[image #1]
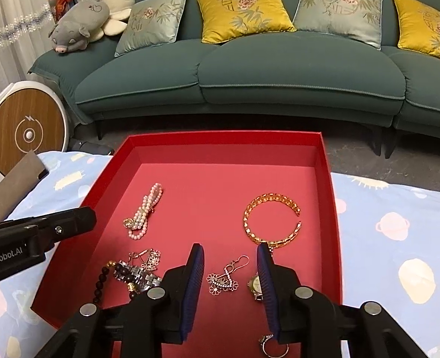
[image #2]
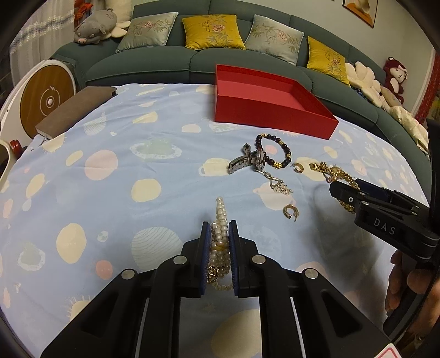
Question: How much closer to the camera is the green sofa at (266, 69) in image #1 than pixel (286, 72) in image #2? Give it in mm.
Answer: 108 mm

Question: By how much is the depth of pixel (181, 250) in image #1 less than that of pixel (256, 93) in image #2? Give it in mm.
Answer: 165 mm

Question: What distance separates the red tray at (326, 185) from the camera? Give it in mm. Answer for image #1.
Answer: about 188 mm

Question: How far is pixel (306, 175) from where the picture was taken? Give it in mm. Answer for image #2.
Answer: about 224 mm

